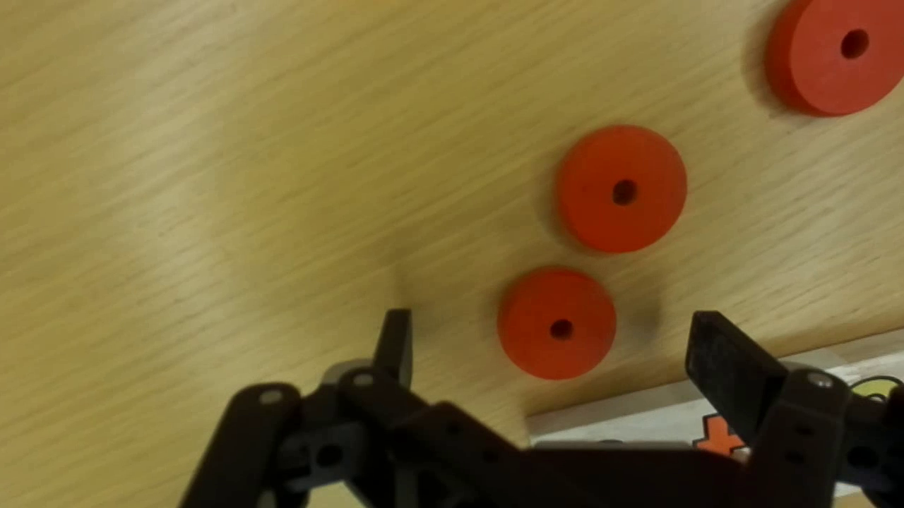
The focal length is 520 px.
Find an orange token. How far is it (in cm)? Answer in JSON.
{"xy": [557, 353], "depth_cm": 16.2}
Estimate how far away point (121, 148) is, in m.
0.146
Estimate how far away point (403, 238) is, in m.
0.159
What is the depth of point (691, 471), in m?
0.090
